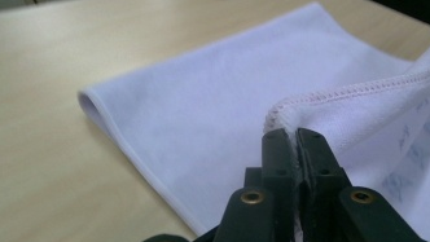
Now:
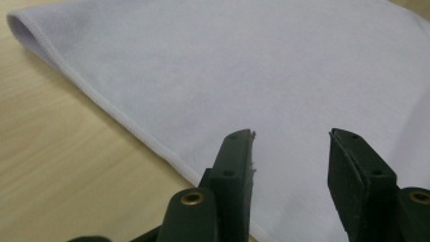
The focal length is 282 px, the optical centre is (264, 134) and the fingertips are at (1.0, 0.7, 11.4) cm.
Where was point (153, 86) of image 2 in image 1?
[201, 164]
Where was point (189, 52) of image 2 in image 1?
[235, 127]
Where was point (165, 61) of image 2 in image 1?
[212, 136]
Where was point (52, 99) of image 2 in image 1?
[109, 172]
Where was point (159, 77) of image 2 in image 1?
[208, 154]
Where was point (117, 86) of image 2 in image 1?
[168, 163]
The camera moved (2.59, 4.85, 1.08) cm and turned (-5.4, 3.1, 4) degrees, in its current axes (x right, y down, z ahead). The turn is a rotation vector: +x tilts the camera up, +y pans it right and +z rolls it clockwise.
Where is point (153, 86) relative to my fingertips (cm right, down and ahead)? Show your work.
In image 1: (201, 164)
Lens distortion: small
With the camera's turn undone = (201, 164) rotated by (5.4, -3.1, -4) degrees = (187, 142)
Parallax in y = 142 - 86 = 56 px
Pixels from centre = 142 - 134 = 8 px
Depth = (focal length * move down - pixels from centre * move ahead) / parallax = (282 * 4.85 - 8 * 1.08) / 56 = (1367.7 - 8.64) / 56 = 1359.06 / 56 = 24.3 cm
Right of the camera = (x - centre x) * depth / focal length = (153 - 264) * 24.3 / 282 = -9.6 cm
Down from the camera = (y - centre y) * depth / focal length = (86 - 134) * 24.3 / 282 = -4.1 cm
Offset = (right, down, depth) - fingertips = (-9.6, -4.1, 24.3) - (1.0, 0.7, 11.4) = (-10.6, -4.8, 12.9) cm
Would closing now pinch that exact spot? no
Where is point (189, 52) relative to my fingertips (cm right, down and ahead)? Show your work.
In image 1: (235, 127)
Lens distortion: small
With the camera's turn undone = (235, 127) rotated by (5.4, -3.1, -4) degrees = (218, 103)
Parallax in y = 103 - 52 = 51 px
Pixels from centre = 103 - 134 = -31 px
Depth = (focal length * move down - pixels from centre * move ahead) / parallax = (282 * 4.85 - (-31) * 1.08) / 51 = (1367.7 - (-33.48)) / 51 = 1401.18 / 51 = 27.5 cm
Right of the camera = (x - centre x) * depth / focal length = (189 - 264) * 27.5 / 282 = -7.3 cm
Down from the camera = (y - centre y) * depth / focal length = (52 - 134) * 27.5 / 282 = -8.0 cm
Offset = (right, down, depth) - fingertips = (-7.3, -8.0, 27.5) - (1.0, 0.7, 11.4) = (-8.3, -8.7, 16.1) cm
Would closing now pinch that exact spot? no
